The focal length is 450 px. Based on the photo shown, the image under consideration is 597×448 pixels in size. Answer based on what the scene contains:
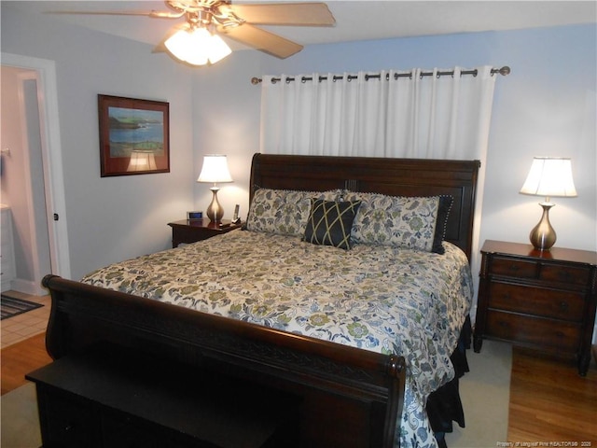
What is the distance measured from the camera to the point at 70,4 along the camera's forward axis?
2934 millimetres

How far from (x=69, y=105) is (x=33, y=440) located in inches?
96.4

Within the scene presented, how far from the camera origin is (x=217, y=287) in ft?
7.09

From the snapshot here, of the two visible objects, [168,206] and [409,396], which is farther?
[168,206]

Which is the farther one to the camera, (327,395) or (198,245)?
(198,245)

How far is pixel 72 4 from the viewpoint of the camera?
2932 millimetres

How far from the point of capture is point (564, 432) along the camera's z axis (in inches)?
93.1

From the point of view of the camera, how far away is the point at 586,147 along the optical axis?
10.5ft

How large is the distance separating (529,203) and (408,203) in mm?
1001

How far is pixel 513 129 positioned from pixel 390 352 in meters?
2.47

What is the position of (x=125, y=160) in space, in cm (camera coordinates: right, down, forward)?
(-156, -58, 404)

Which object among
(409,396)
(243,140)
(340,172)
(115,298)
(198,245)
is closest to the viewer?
(409,396)

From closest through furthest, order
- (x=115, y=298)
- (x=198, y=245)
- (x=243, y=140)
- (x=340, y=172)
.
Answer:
(x=115, y=298), (x=198, y=245), (x=340, y=172), (x=243, y=140)

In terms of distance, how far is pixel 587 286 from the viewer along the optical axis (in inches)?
115

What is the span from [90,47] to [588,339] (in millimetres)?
4266

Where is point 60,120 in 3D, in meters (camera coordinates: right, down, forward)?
(-1.85, -0.80, 3.48)

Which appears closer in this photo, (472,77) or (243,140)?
(472,77)

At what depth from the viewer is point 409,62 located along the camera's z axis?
3.66m

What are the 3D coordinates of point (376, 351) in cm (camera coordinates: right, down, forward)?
(29, 48, 168)

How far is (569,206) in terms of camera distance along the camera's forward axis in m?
3.32

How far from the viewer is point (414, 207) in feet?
10.5

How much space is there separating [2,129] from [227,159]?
211 cm

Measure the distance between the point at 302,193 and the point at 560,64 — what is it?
2102 millimetres
